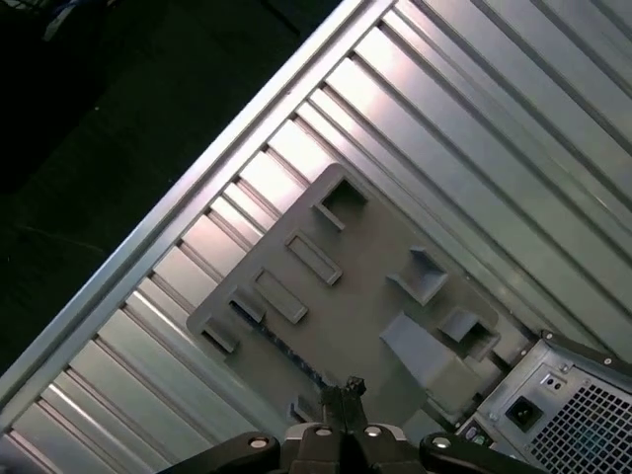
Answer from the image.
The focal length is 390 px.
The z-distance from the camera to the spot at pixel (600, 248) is 37.4 cm.
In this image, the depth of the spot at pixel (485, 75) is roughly 36.6 cm.
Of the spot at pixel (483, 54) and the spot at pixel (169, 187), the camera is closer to the spot at pixel (483, 54).
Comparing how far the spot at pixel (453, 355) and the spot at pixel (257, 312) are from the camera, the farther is the spot at pixel (257, 312).
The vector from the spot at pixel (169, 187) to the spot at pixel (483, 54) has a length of 97.6 cm.
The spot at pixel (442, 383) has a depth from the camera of 22.6 cm.
